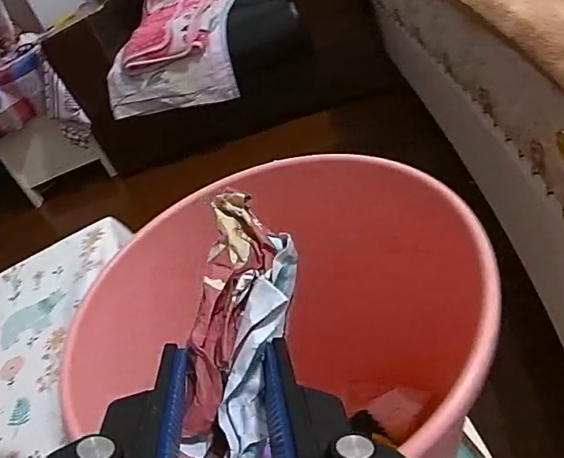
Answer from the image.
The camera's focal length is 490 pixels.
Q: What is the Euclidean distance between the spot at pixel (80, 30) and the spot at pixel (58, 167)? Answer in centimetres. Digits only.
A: 55.9
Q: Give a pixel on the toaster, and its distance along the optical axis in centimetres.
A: Not in this picture.
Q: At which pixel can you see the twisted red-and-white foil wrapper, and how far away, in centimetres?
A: (240, 320), 11.7 cm
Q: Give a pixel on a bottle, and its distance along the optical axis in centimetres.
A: No bottle visible.
